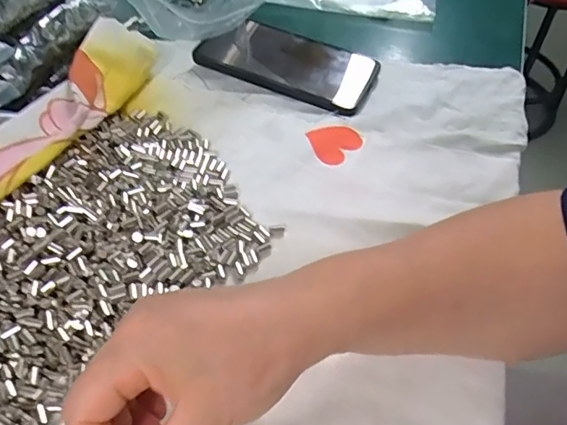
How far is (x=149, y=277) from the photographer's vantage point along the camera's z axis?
0.316 meters

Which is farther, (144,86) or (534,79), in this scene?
(534,79)

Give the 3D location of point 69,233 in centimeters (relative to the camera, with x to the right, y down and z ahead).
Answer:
(-13.8, 1.3, 32.5)

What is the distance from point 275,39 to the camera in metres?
0.484

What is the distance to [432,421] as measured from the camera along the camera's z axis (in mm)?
267

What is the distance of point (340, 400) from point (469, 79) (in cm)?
33.2

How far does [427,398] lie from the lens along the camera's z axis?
0.275m

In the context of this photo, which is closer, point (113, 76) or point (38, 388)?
point (38, 388)

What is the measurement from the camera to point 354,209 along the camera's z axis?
0.364 m

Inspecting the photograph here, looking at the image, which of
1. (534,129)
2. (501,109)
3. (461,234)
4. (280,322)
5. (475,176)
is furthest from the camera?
(534,129)

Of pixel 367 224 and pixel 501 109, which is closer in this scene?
pixel 367 224

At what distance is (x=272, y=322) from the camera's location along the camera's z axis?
8.33 inches

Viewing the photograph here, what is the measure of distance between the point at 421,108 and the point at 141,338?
1.080 ft

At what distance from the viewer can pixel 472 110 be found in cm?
44.2

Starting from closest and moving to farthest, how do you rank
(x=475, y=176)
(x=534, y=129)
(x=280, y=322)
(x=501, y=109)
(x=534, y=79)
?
(x=280, y=322)
(x=475, y=176)
(x=501, y=109)
(x=534, y=129)
(x=534, y=79)

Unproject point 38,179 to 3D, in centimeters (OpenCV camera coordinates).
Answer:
(-16.7, -2.2, 34.2)

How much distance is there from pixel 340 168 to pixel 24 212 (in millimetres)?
226

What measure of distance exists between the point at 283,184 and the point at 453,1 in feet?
1.066

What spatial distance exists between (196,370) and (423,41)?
1.423 ft

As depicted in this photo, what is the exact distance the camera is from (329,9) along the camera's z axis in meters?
0.546

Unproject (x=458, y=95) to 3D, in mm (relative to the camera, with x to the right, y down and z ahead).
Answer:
(157, -105, 453)

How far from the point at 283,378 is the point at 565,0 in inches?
55.52

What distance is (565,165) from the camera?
1546mm
